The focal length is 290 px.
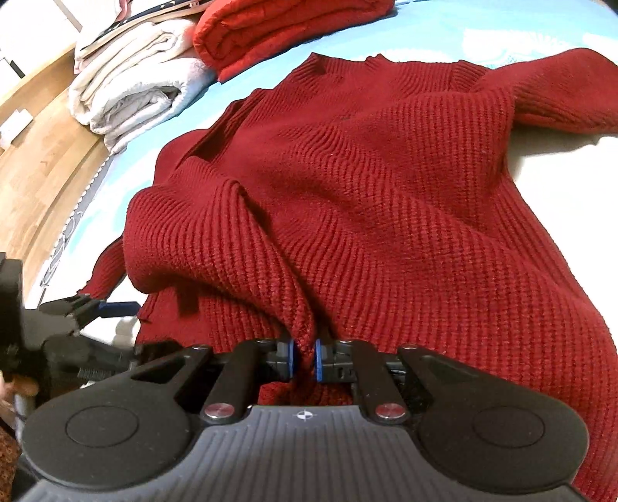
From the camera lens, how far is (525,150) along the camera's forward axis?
8.44 inches

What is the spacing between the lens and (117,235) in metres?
0.516

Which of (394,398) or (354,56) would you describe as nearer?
(394,398)

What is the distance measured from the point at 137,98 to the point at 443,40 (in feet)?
2.998

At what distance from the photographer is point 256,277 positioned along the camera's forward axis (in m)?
0.142

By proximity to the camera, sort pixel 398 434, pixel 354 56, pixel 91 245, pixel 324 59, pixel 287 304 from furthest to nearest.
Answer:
pixel 91 245, pixel 354 56, pixel 324 59, pixel 287 304, pixel 398 434

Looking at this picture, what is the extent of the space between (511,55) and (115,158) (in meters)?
1.262

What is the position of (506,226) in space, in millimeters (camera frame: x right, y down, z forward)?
(129, -22, 153)

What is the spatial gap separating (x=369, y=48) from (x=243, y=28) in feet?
1.232

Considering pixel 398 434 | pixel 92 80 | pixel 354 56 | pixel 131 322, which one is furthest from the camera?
pixel 92 80

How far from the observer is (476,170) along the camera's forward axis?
17.2 centimetres

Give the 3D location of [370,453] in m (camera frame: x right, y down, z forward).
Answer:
(0.012, 0.036, 0.044)

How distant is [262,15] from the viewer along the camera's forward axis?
0.549m

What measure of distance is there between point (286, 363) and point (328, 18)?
84.1 centimetres

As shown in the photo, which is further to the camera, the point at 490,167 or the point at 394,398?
the point at 490,167

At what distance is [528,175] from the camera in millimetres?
203

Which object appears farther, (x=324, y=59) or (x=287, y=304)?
(x=324, y=59)

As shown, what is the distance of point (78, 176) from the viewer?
853 mm

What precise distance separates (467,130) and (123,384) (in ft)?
0.775

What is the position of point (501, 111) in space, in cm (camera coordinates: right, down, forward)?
(14.8, -11.3, 16.1)

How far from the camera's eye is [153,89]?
28.27 inches

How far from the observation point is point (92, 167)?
915mm

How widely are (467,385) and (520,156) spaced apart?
0.265 m
